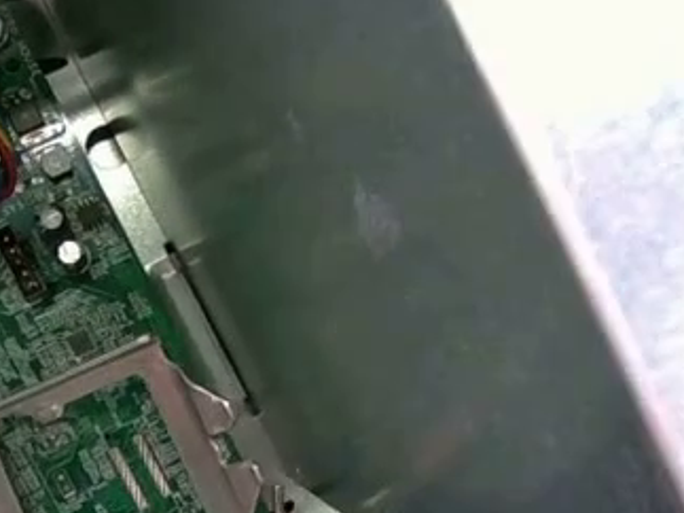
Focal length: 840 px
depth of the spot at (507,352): 2.4in.
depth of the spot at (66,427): 6.8in.
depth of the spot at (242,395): 7.5in.
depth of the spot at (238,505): 7.1in.
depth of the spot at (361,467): 4.8in.
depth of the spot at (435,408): 3.2in.
